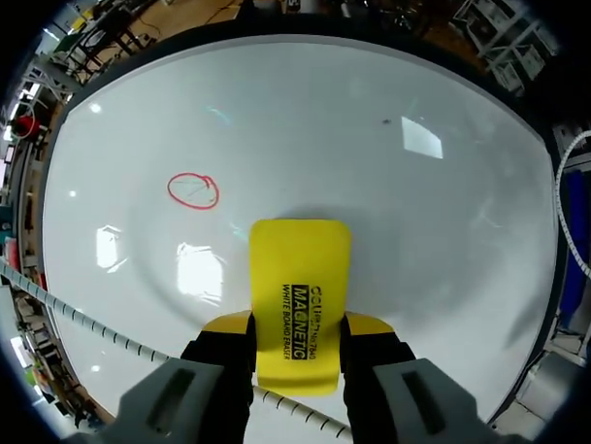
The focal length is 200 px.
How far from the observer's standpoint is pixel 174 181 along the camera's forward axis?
128 mm

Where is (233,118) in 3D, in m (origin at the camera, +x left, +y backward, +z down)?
(0.044, -0.128, -0.074)

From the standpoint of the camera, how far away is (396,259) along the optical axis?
0.12 m

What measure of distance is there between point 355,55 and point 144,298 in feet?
0.89

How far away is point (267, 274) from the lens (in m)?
0.09

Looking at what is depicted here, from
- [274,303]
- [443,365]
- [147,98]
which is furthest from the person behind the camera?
[147,98]

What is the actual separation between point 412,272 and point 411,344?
0.195 feet

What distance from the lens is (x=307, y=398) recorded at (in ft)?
0.39

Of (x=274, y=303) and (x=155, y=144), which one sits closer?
(x=274, y=303)

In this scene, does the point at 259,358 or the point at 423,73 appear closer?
the point at 259,358

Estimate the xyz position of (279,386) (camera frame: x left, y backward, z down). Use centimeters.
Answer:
(1.0, -8.9, 9.3)

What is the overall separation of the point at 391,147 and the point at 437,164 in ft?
0.13

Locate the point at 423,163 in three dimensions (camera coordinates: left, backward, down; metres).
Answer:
(-0.091, -0.121, -0.042)

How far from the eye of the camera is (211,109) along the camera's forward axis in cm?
12.9

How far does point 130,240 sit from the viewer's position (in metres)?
0.13

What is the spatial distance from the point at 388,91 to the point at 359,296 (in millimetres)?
153

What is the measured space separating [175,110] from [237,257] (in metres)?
0.13

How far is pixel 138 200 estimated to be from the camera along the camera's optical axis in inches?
5.09

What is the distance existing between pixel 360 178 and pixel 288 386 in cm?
13.3

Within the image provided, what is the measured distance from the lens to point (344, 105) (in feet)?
0.41

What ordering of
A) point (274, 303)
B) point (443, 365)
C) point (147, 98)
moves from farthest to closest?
point (147, 98)
point (443, 365)
point (274, 303)

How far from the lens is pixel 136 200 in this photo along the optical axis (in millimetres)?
129

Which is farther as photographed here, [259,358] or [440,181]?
[440,181]
